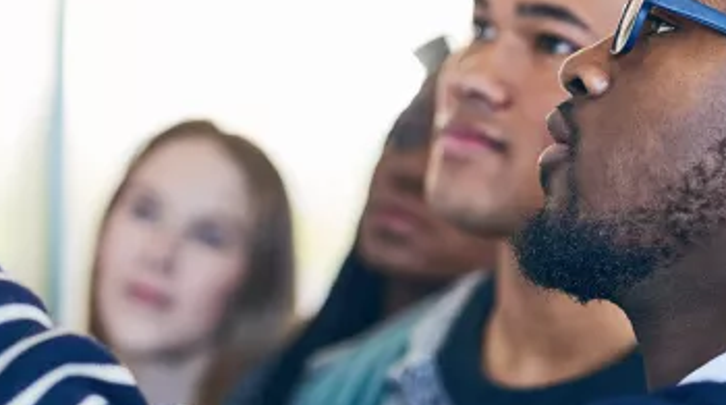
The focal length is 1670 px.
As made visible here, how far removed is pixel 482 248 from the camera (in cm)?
187

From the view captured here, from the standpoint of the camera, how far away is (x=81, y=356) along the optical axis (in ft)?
2.82

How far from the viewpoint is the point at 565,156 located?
1.05 meters

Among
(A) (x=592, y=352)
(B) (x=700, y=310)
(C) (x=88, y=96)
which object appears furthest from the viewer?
(C) (x=88, y=96)

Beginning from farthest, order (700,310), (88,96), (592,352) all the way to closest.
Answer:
(88,96) → (592,352) → (700,310)

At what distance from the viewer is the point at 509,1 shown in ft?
5.17

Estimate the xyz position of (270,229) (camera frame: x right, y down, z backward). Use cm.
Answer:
(-12, 4, -218)

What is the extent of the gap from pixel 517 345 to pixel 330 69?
1.04m

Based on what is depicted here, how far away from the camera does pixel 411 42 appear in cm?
212

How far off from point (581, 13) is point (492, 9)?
0.10m

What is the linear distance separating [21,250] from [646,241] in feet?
3.47

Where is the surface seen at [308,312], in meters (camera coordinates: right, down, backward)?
(-0.07, 0.14, -2.12)

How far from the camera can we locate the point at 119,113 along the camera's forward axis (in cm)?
240

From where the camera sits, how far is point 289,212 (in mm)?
2232

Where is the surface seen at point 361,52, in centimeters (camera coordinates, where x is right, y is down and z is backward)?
(0, -22, -248)

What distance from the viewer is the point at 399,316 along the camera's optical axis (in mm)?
1886

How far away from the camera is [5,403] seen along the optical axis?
823 millimetres

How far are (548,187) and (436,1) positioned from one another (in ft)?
4.44

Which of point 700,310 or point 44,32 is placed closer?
point 700,310

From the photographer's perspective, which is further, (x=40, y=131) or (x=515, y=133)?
(x=40, y=131)

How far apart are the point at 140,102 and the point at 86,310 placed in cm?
45

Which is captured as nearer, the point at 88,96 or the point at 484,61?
the point at 484,61

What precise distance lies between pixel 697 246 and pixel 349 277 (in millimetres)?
1028
